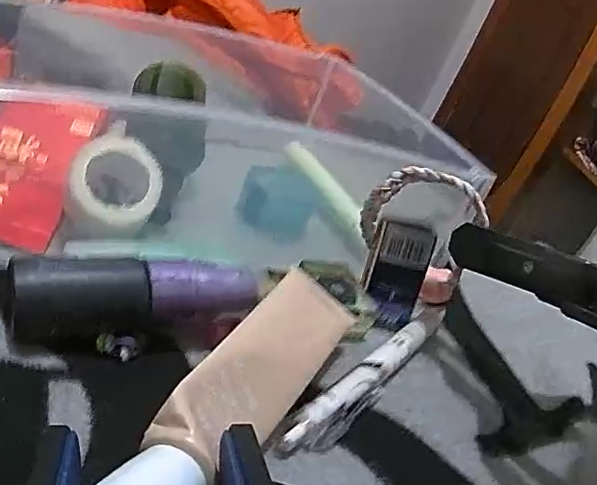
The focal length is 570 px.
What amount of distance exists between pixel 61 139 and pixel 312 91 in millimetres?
240

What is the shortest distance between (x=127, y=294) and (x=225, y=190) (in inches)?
2.41

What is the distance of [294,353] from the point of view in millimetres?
167

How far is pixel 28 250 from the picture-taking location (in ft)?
0.62

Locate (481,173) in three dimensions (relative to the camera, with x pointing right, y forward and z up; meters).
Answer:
(0.091, 0.266, 0.034)

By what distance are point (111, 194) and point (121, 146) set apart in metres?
0.02

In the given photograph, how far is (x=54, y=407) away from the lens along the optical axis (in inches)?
5.73

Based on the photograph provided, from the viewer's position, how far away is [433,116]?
2688 mm

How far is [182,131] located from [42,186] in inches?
2.03

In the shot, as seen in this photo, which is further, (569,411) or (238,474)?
(569,411)

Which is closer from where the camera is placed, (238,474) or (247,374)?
(238,474)

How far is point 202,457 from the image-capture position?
4.98 inches

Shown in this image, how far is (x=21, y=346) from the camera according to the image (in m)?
0.16

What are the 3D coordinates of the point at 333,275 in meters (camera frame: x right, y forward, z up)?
(0.016, 0.250, -0.014)

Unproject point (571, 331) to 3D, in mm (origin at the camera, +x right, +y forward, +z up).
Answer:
(198, 365, -56)

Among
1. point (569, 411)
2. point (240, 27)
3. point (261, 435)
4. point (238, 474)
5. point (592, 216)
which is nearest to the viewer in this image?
point (238, 474)

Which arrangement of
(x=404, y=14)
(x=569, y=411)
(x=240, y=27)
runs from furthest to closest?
(x=404, y=14), (x=240, y=27), (x=569, y=411)

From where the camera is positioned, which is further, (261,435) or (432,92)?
(432,92)

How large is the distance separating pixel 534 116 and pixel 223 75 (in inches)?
84.85

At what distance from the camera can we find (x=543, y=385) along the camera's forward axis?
285mm

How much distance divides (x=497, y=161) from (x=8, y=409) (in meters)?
2.43

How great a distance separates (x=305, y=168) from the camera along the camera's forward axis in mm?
219

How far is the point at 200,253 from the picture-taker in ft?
0.73
